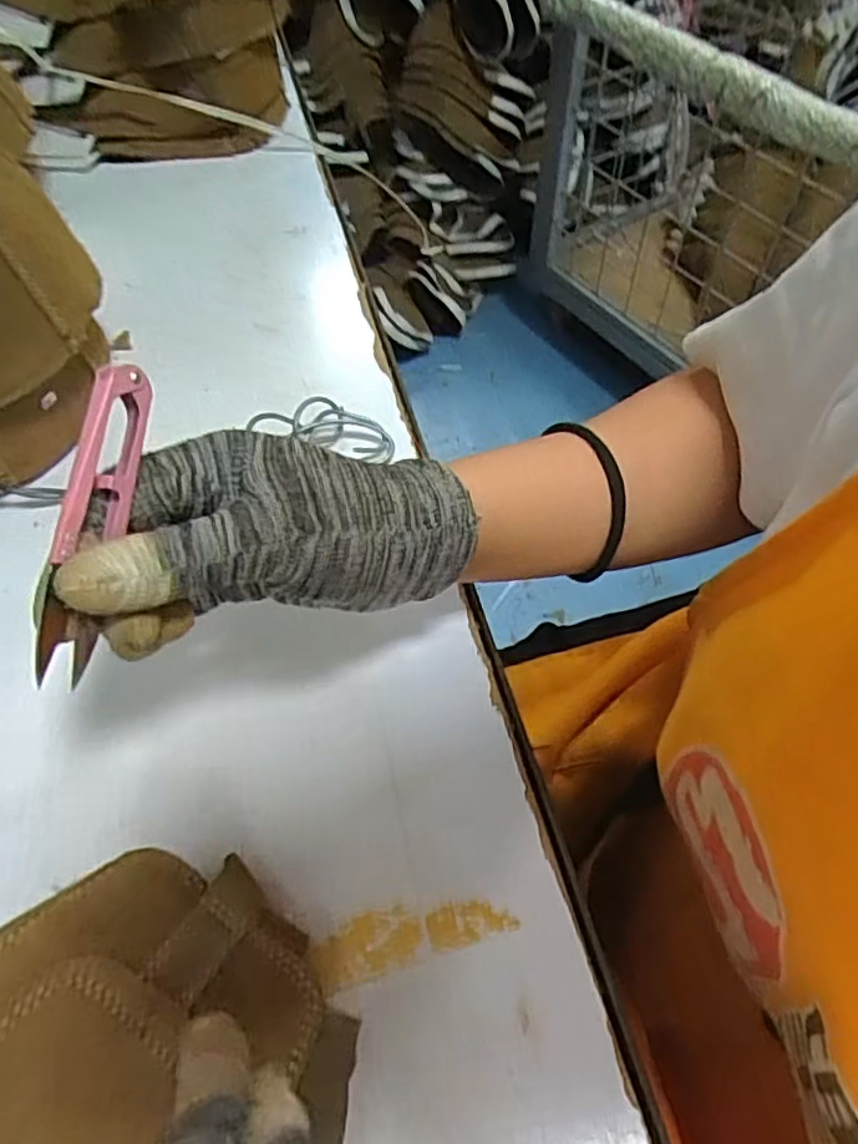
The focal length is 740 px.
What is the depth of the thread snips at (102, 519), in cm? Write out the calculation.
Edges: (125, 363), (40, 685)
True span ≈ 10.5 cm
Span in pixels = √((125 - 40)² + (685 - 363)²) = 333 px
Distance from the camera = focal length × true span / span in pixels = 740 × 10.5 / 333 = 23.3 cm
